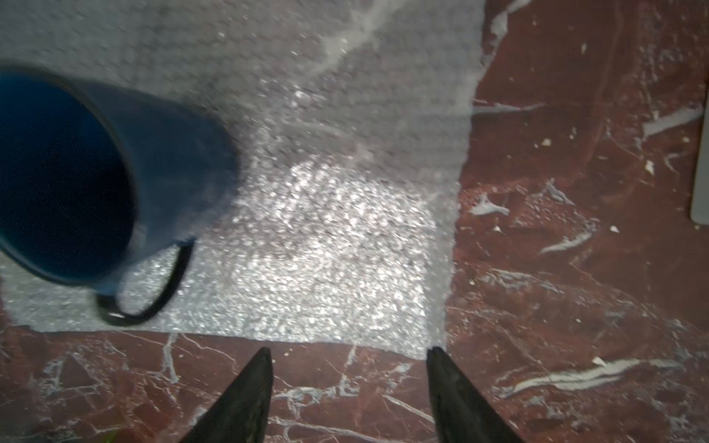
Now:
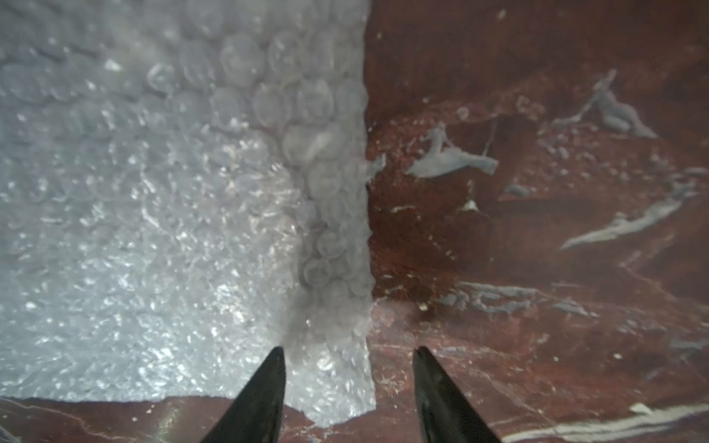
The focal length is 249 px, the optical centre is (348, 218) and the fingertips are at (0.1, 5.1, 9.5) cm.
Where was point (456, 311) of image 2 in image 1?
[489, 286]
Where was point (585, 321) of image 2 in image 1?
[557, 296]
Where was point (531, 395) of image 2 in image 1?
[532, 348]
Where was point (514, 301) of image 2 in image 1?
[520, 281]
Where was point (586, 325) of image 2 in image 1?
[558, 298]
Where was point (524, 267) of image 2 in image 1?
[523, 262]
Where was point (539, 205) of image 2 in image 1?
[528, 230]
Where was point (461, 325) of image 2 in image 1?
[491, 295]
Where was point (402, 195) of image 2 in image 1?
[466, 222]
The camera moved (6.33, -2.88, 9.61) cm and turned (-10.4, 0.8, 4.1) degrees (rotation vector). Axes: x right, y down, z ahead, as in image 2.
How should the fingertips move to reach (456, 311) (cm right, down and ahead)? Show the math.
Match in image 1: (489, 286)
Lens distortion: small
With the camera's turn undone = (489, 286) rotated by (10.4, -0.8, -4.1) degrees = (483, 229)
Parallax in y = 229 − 311 = -82 px
Pixels from centre = 229 − 218 = 11 px
Depth = (focal length × move down − pixels from centre × move ahead) / parallax = (249 × (-2.88) − 11 × 9.61) / (-82) = (-717.12 − 105.71) / (-82) = -822.83 / (-82) = 10.0 cm
Right of the camera ≈ 4.3 cm
Down from the camera ≈ 3.5 cm
From the fingertips = (right, down, depth) − fingertips = (4.3, 3.5, 10.0) − (0.1, 5.1, 9.5) = (4.2, -1.6, 0.5) cm
If I closed now, would that point be between the fingertips? maybe
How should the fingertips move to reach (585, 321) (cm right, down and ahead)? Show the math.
Match in image 1: (557, 296)
Lens distortion: small
With the camera's turn undone = (557, 296) rotated by (10.4, -0.8, -4.1) degrees = (548, 234)
Parallax in y = 234 − 321 = -87 px
Pixels from centre = 234 − 218 = 16 px
Depth = (focal length × move down − pixels from centre × move ahead) / parallax = (249 × (-2.88) − 16 × 9.61) / (-87) = (-717.12 − 153.76) / (-87) = -870.88 / (-87) = 10.0 cm
Right of the camera ≈ 9.5 cm
Down from the camera ≈ 3.9 cm
From the fingertips = (right, down, depth) − fingertips = (9.5, 3.9, 10.0) − (0.1, 5.1, 9.5) = (9.4, -1.2, 0.5) cm
If I closed now, would that point be between the fingertips? no
